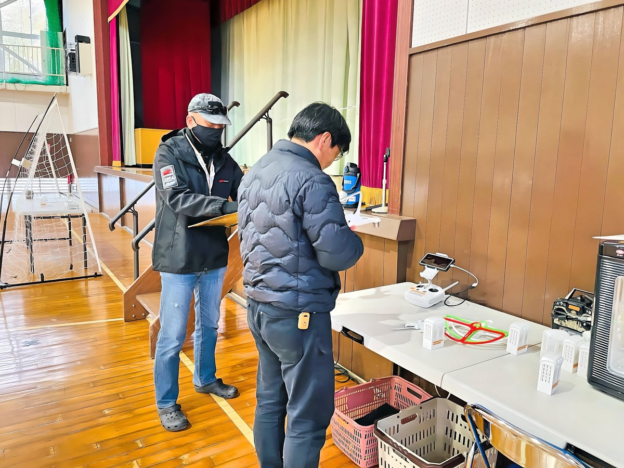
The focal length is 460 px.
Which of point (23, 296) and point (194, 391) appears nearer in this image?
point (194, 391)

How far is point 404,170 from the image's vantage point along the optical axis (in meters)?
2.36

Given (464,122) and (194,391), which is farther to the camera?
(194,391)

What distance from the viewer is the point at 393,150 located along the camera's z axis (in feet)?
7.89

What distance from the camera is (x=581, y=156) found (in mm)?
1609

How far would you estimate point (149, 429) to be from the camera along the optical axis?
2.08 meters

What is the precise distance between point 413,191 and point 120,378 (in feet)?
6.25

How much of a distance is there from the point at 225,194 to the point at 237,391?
1.02 metres

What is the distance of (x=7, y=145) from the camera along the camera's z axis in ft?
31.5

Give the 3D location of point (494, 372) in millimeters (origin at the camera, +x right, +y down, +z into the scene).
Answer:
(527, 398, 1317)

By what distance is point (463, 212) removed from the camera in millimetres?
2049

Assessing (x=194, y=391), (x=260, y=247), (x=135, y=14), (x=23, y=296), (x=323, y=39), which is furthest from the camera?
(x=135, y=14)

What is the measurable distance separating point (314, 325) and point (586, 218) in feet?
3.40

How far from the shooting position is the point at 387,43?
312cm

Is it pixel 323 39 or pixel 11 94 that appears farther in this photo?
pixel 11 94

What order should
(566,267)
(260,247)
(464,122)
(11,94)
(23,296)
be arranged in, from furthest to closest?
1. (11,94)
2. (23,296)
3. (464,122)
4. (566,267)
5. (260,247)

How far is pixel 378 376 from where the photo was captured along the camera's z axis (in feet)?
7.72

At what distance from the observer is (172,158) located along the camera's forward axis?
200 centimetres

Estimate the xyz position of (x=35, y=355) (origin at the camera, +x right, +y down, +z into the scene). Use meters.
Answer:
(-1.72, 0.75, 2.84)

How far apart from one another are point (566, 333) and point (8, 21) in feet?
39.0

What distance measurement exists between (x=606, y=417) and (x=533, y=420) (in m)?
0.19

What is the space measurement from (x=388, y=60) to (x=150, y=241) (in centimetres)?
361

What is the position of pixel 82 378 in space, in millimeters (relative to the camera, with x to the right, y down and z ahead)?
(-1285, 809, 2564)
